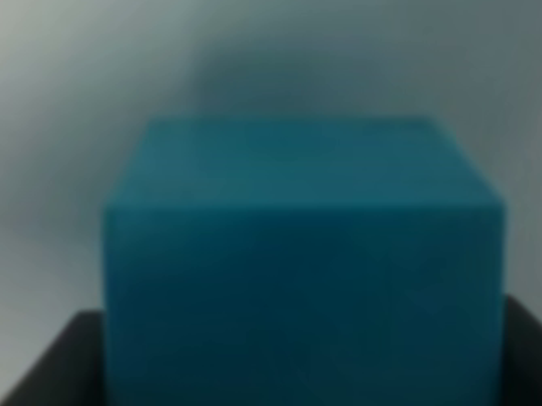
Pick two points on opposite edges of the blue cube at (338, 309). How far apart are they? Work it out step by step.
True size ≈ 4.1 cm
Endpoints: (105, 309), (500, 309)
Size in the image = 500 - 105 = 395 px
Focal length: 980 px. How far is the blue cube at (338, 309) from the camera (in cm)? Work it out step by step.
Distance from the camera = focal length * true size / size in the image = 980 * 4.1 / 395 = 10.2 cm
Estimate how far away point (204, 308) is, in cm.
10.0
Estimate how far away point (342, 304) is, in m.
0.100
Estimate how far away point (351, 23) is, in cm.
14.4
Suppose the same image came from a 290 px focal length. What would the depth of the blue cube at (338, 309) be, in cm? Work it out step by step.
Distance from the camera = focal length * true size / size in the image = 290 * 4.1 / 395 = 3.0 cm
